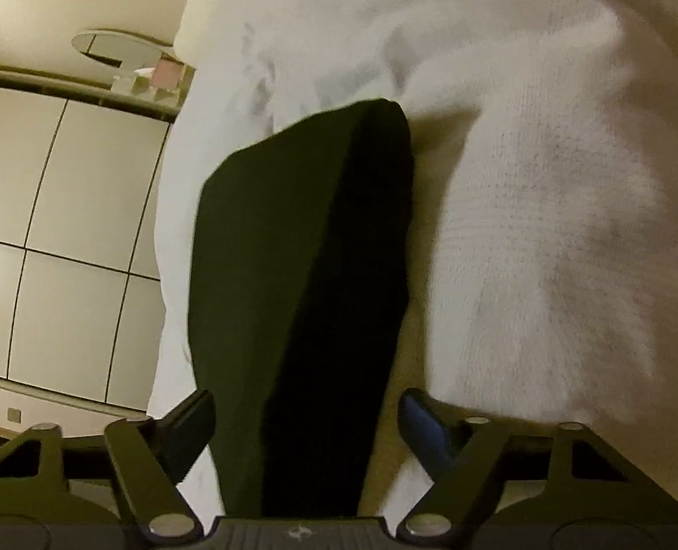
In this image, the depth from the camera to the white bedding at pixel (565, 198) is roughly 11 cm.
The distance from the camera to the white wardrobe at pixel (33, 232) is 186 cm.
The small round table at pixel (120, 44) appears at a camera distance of 149 cm.
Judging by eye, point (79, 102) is 187 cm from the camera.
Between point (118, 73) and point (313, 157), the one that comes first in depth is point (313, 157).
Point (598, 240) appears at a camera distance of 10 cm.
